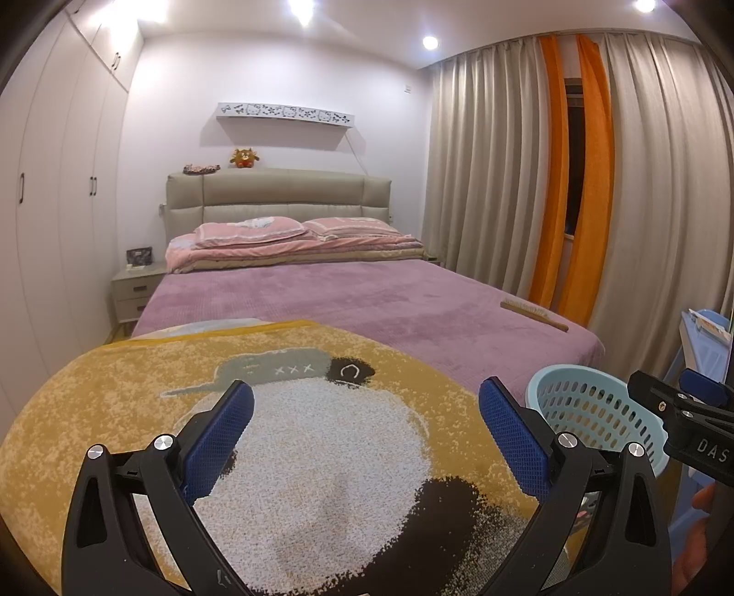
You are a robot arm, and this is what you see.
Quick one: depth of the spot at pixel 358,155? Round it.
2.3m

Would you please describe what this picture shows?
A bedroom seen past a gripper's two blue-padded jaws, with a yellow patterned blanket in front, a bed with a purple cover and pink pillows, white wardrobes on the left, and beige and orange curtains on the right.

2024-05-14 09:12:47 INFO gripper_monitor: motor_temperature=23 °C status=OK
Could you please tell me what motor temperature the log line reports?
The log line reports a motor temperature of 23 °C.

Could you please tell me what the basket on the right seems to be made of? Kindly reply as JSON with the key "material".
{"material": "plastic"}

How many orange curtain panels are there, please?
Two orange panels

